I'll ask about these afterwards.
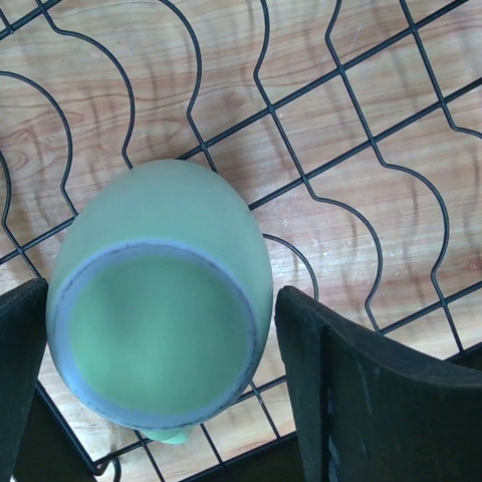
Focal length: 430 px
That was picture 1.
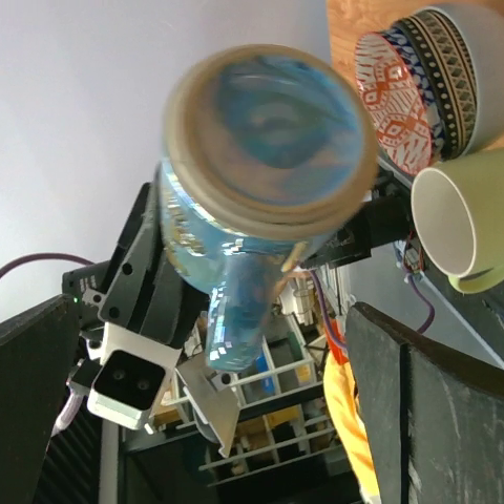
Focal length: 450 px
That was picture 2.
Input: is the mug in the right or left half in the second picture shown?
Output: right
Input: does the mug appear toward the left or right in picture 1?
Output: left
